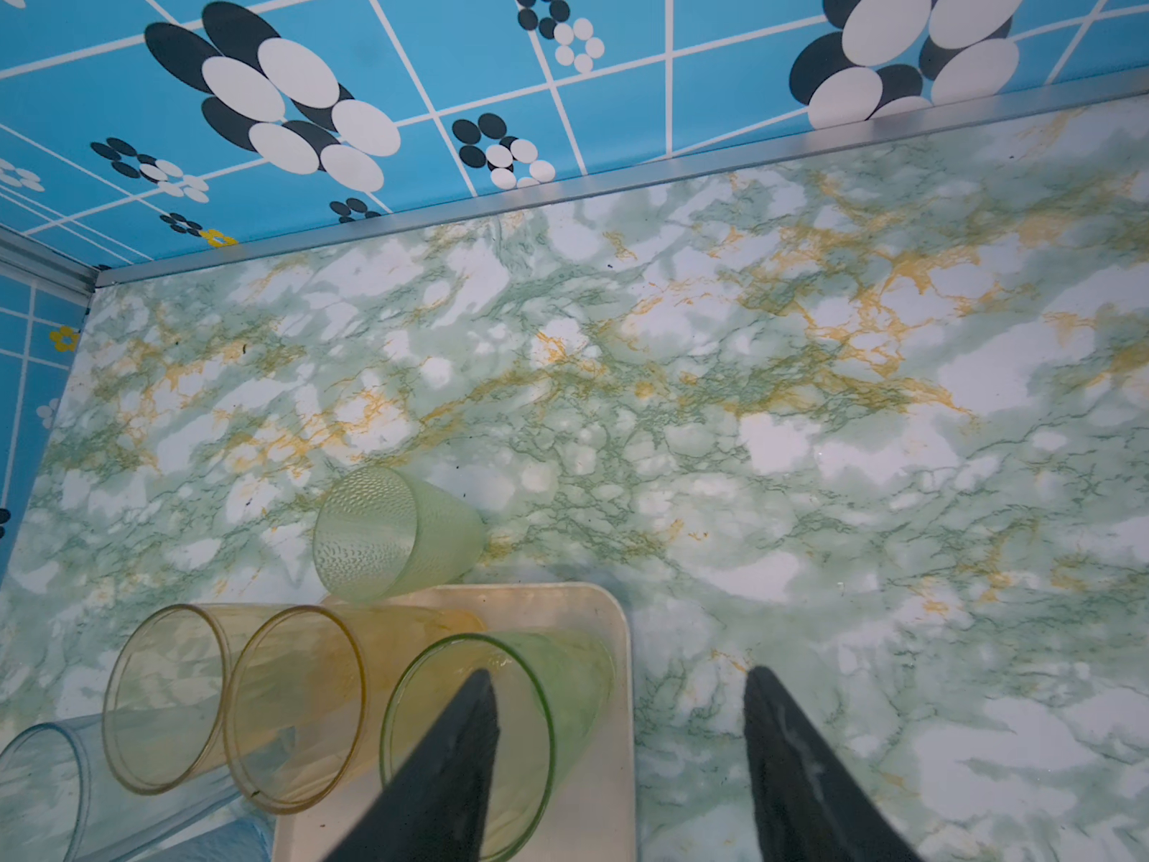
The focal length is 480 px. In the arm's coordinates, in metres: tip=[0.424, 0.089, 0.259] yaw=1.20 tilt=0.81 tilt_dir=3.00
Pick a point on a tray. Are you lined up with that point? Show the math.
Tray: at (587, 827)
Going straight down, the gripper lands at: (694, 626)
Error right in the image ≈ -0.073 m
Error up in the image ≈ -0.113 m
Image right, in the arm's axes = (cos(yaw), sin(yaw)) = (cos(1.20), sin(1.20)) = (0.362, 0.932)
Image up, in the arm's axes = (-sin(yaw), cos(yaw)) = (-0.932, 0.362)
Move = error right × image right + error up × image up = -0.073 × (0.362, 0.932) + (-0.113) × (-0.932, 0.362) = (0.079, -0.109) m
New position = tip + move = (0.424, 0.089) + (0.079, -0.109) = (0.503, -0.020) m
Length of the move = √(0.079² + (-0.109)²) = 0.135 m
Lined up (within 0.02 m)? 0.135 ≥ 0.02, so no
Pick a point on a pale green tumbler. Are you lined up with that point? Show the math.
Pale green tumbler: at (400, 534)
Going straight down, the gripper lands at: (694, 626)
Error right in the image ≈ -0.162 m
Error up in the image ≈ 0.049 m
Image right, in the arm's axes = (cos(yaw), sin(yaw)) = (cos(1.20), sin(1.20)) = (0.362, 0.932)
Image up, in the arm's axes = (-sin(yaw), cos(yaw)) = (-0.932, 0.362)
Move = error right × image right + error up × image up = -0.162 × (0.362, 0.932) + 0.049 × (-0.932, 0.362) = (-0.104, -0.133) m
New position = tip + move = (0.424, 0.089) + (-0.104, -0.133) = (0.320, -0.044) m
Length of the move = √((-0.104)² + (-0.133)²) = 0.169 m
Lined up (within 0.02 m)? 0.169 ≥ 0.02, so no
